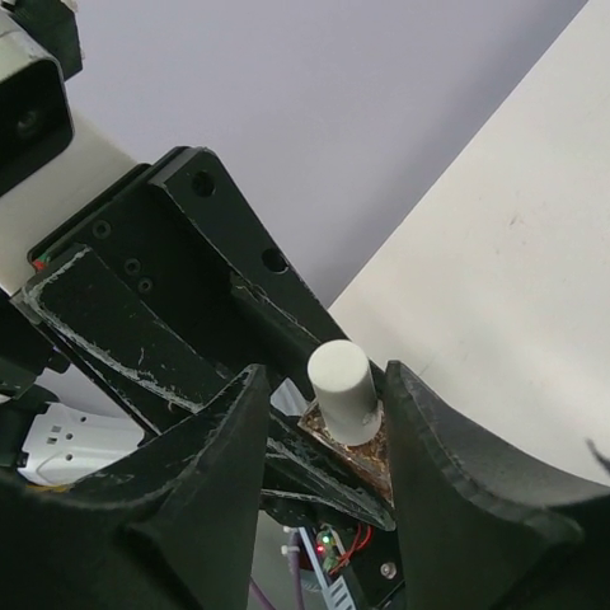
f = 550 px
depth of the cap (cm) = 13.3
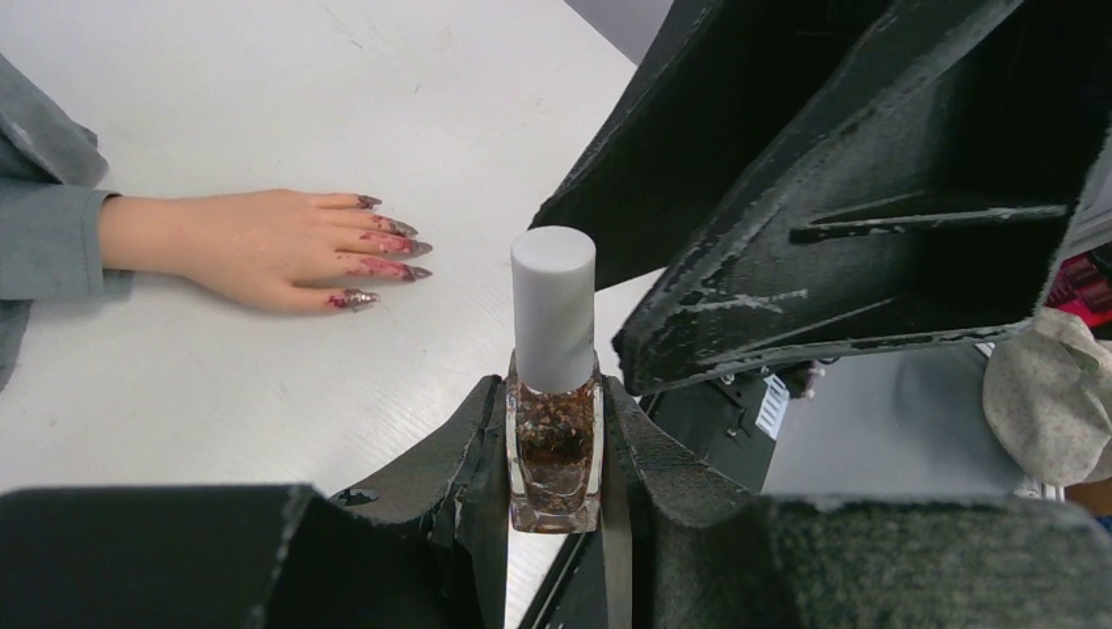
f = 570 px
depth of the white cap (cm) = 10.4
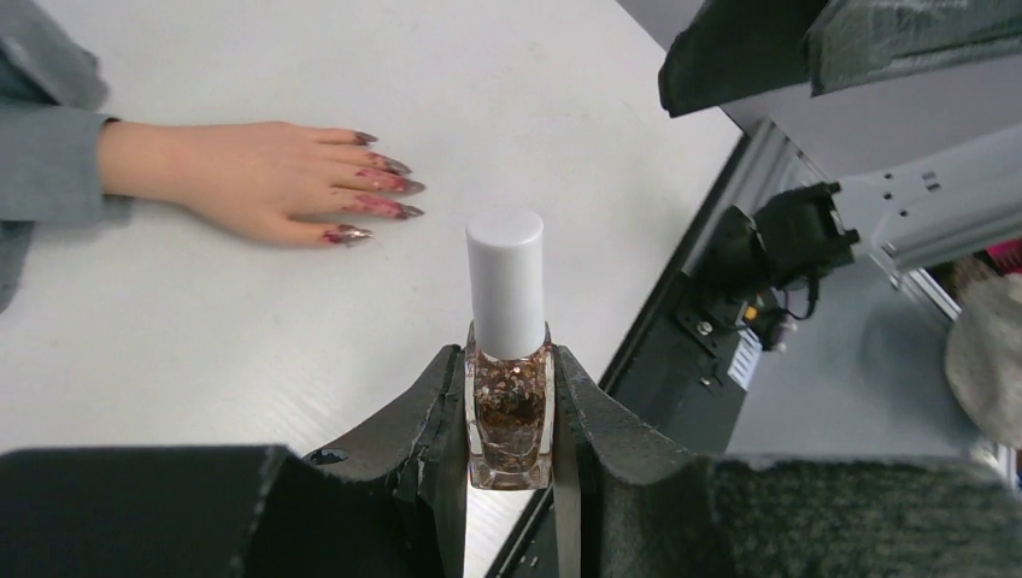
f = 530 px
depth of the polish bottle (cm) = 11.6
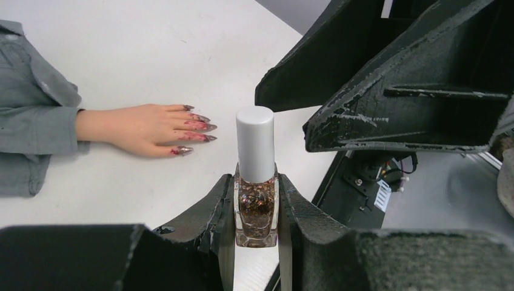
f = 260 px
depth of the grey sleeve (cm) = 33.9
